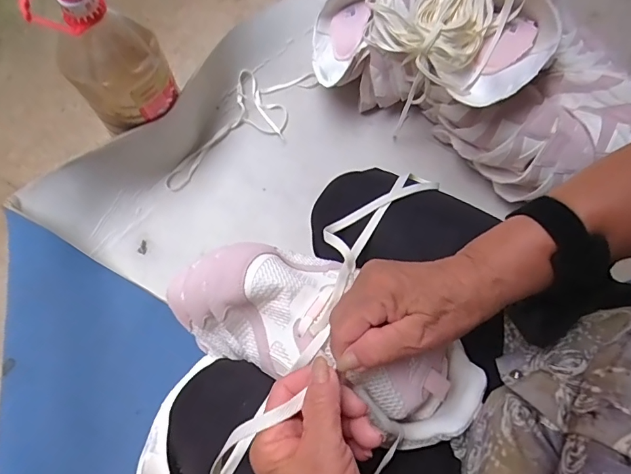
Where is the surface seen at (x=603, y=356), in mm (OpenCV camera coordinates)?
(156, 65, 237)

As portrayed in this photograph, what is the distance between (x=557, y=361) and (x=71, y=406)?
0.661m

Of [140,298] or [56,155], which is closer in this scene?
[140,298]

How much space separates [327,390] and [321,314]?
0.083 meters

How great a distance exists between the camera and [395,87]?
81.5cm

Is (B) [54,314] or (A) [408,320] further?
(B) [54,314]

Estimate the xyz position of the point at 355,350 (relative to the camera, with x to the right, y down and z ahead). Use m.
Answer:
(0.025, 0.071, 0.272)

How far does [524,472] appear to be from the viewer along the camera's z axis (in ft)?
0.882

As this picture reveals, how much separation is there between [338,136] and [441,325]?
0.671 m

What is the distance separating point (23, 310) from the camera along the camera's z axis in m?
0.651

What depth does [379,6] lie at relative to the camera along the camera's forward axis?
2.450 ft

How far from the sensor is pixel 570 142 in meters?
0.700

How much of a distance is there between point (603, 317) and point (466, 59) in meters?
0.486

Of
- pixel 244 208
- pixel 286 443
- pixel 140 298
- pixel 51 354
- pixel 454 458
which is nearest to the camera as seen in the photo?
pixel 286 443

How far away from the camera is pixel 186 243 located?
809 mm

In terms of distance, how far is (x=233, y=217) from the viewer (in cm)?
82.4

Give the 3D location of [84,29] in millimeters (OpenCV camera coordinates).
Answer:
(-311, -279, 587)

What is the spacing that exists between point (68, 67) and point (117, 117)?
101mm

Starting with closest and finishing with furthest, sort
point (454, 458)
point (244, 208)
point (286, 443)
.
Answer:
point (286, 443) < point (454, 458) < point (244, 208)

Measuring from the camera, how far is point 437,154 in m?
0.860

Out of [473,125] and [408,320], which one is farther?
[473,125]

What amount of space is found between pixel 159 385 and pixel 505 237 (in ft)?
2.016

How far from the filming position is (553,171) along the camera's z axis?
2.351 feet
